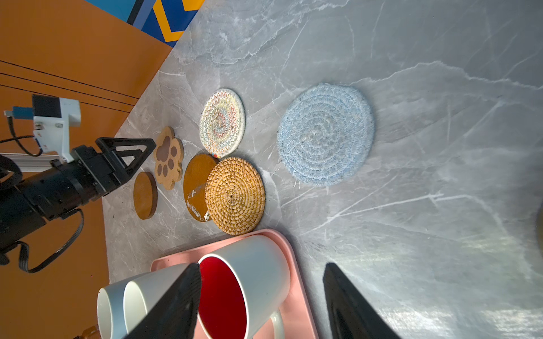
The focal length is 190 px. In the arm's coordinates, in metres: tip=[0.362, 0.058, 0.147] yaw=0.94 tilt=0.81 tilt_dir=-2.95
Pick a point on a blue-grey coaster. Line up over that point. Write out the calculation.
Blue-grey coaster: pixel (324, 133)
Spot straight below the gripper: (340, 220)
Error right in the picture ≈ -0.013 m
Error up in the picture ≈ 0.088 m
Picture right, in the arm's axes = (cos(yaw), sin(yaw)) = (cos(0.94), sin(0.94)) = (0.590, 0.808)
Picture up, in the arm's axes = (-sin(yaw), cos(yaw)) = (-0.808, 0.590)
Move = error right × picture right + error up × picture up = -0.013 × (0.590, 0.808) + 0.088 × (-0.808, 0.590) = (-0.079, 0.041) m
Target = tip + move = (0.362, 0.058) + (-0.079, 0.041) = (0.283, 0.099) m
Length of the move = √((-0.079)² + 0.041²) = 0.089 m
Lined up to begin with (within 0.02 m)? 0.089 ≥ 0.02, so no
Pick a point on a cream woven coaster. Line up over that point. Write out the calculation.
Cream woven coaster: pixel (222, 123)
Spot straight below the gripper: (340, 220)
Error right in the picture ≈ -0.177 m
Error up in the picture ≈ 0.122 m
Picture right, in the arm's axes = (cos(yaw), sin(yaw)) = (cos(0.94), sin(0.94)) = (0.590, 0.808)
Picture up, in the arm's axes = (-sin(yaw), cos(yaw)) = (-0.808, 0.590)
Move = error right × picture right + error up × picture up = -0.177 × (0.590, 0.808) + 0.122 × (-0.808, 0.590) = (-0.203, -0.071) m
Target = tip + move = (0.362, 0.058) + (-0.203, -0.071) = (0.159, -0.013) m
Length of the move = √((-0.203)² + (-0.071)²) = 0.215 m
Lined up to begin with (within 0.02 m)? 0.215 ≥ 0.02, so no
